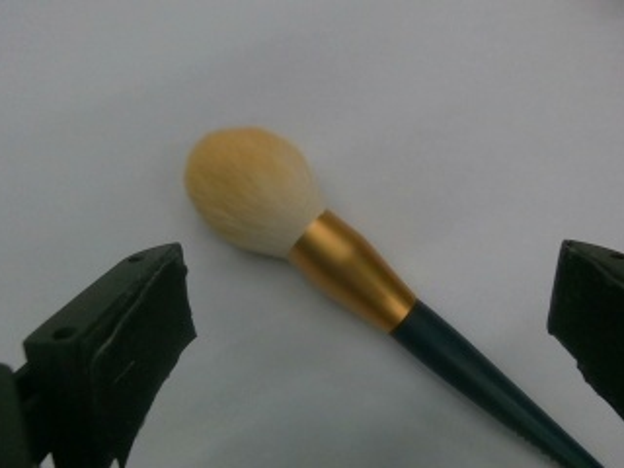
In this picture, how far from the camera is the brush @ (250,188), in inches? 5.6 inches
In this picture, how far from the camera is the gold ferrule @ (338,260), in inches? 5.7 inches
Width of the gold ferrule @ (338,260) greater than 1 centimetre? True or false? true
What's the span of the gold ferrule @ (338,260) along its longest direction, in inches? 1.8 inches
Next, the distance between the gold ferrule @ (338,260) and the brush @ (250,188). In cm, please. 3.9 centimetres
